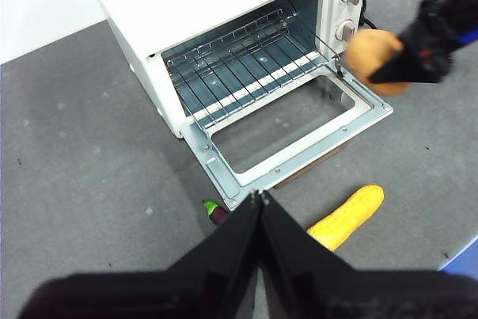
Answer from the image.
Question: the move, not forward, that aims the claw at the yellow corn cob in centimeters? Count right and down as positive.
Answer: (9.2, 20.6)

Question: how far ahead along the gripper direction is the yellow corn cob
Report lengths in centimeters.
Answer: 27.5

